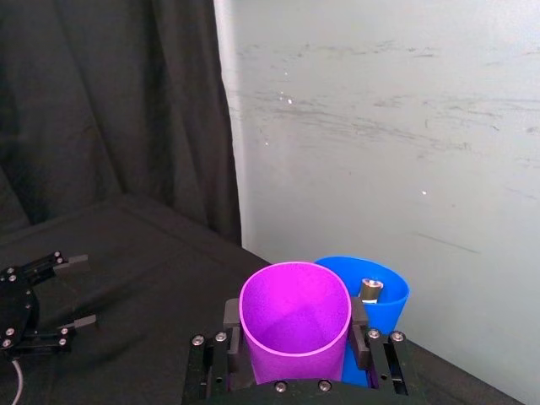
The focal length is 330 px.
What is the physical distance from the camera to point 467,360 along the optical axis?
68.0 cm

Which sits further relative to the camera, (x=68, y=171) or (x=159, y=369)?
(x=68, y=171)

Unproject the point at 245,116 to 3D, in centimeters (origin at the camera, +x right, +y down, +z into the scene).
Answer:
(-6.4, -22.9, 87.2)

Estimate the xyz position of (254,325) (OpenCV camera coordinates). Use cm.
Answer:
(-0.7, 6.1, 16.6)

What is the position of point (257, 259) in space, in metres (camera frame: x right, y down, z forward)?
(-0.019, 0.091, 0.540)

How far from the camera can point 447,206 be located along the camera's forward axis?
58.8 centimetres

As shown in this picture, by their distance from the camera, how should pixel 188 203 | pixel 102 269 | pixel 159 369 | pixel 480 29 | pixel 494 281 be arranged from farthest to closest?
1. pixel 188 203
2. pixel 494 281
3. pixel 102 269
4. pixel 480 29
5. pixel 159 369

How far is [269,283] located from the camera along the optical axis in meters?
0.167

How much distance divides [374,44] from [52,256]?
57.4 cm

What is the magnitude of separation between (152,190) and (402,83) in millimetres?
622

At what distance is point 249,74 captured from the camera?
2.645 ft

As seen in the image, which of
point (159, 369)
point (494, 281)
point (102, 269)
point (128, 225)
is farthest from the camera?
point (128, 225)

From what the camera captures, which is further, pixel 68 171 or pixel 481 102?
pixel 68 171

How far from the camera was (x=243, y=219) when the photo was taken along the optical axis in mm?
1066

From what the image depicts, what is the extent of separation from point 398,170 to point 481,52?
0.744 ft

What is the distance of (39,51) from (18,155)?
0.657 ft

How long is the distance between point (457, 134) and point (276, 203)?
0.494 m

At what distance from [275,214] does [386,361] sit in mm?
815

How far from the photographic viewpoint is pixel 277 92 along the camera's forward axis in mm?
764

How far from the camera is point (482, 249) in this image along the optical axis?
574mm

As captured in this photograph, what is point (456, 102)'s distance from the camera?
0.517 metres

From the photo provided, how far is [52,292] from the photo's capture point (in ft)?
1.636

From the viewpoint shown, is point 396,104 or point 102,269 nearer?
point 102,269
